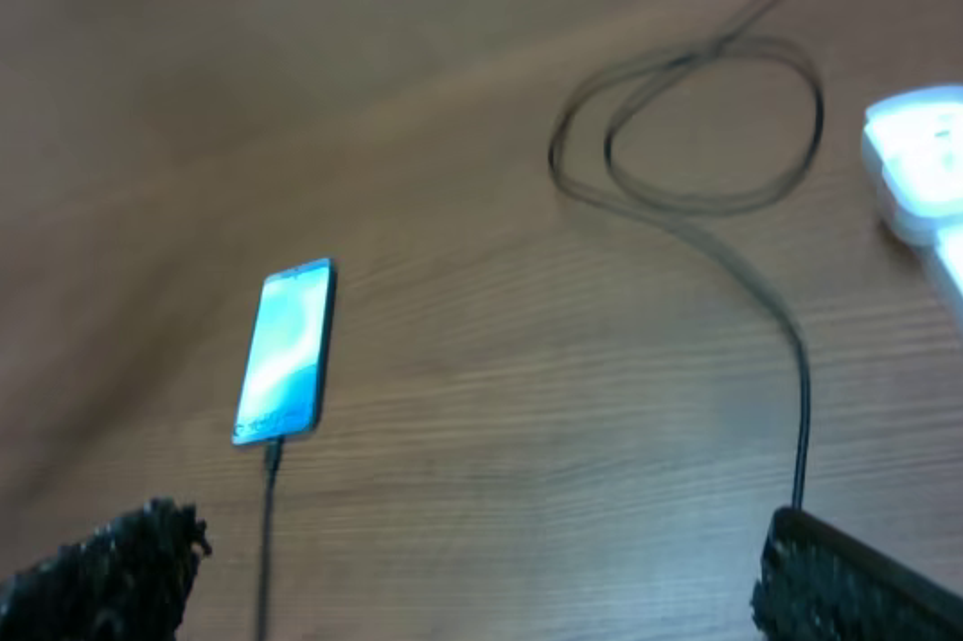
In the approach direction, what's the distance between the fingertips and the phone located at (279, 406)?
300 mm more.

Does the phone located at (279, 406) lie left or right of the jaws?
Confirmed: left.

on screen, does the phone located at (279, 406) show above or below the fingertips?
The phone located at (279, 406) appears above the fingertips in the image.

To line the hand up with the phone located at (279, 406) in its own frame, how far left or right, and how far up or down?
Move 156 mm left and 170 mm down.

